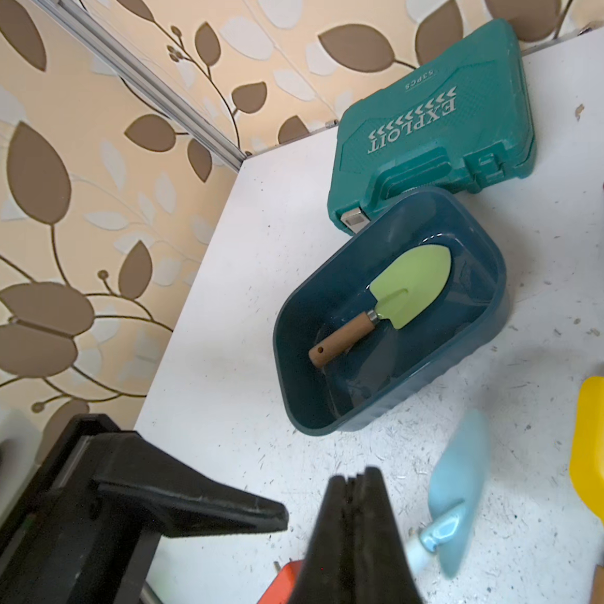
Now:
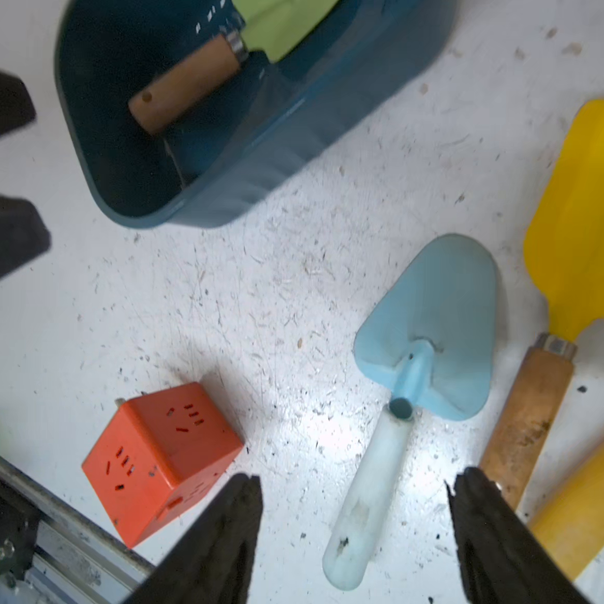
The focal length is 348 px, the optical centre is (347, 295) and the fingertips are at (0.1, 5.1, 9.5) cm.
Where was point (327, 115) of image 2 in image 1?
[434, 368]
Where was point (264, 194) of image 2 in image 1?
[386, 411]
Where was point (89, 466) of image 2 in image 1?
out of view
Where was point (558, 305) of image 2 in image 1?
out of view
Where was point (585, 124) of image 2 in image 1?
[590, 392]
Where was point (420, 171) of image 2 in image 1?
[496, 404]
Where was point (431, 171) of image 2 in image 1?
[505, 405]
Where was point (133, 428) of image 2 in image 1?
[290, 589]
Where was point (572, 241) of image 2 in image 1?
out of view
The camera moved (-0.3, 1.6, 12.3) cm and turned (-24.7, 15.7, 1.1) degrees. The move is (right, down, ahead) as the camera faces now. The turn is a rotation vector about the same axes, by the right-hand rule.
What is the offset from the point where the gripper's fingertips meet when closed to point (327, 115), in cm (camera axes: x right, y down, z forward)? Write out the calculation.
Match in image 1: (434, 368)
Lens distortion: small, but non-square pixels can throw off triangulation
Depth ≈ 18.1 cm
Right of the camera ≈ -1.1 cm
Down from the camera ≈ -8.7 cm
From the fingertips = (right, down, depth) - fingertips = (-1.1, -8.7, 18.1) - (0.1, 5.1, 9.5) = (-1.2, -13.8, 8.6) cm
If I closed now, would that point be between the fingertips? no
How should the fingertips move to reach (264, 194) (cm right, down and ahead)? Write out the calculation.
Match in image 1: (386, 411)
Lens distortion: small, but non-square pixels can throw off triangulation
Depth ≈ 22.9 cm
Right of the camera ≈ -5.5 cm
Down from the camera ≈ -6.2 cm
From the fingertips = (right, down, depth) - fingertips = (-5.5, -6.2, 22.9) - (0.1, 5.1, 9.5) = (-5.6, -11.3, 13.4) cm
If I closed now, would that point be between the fingertips? no
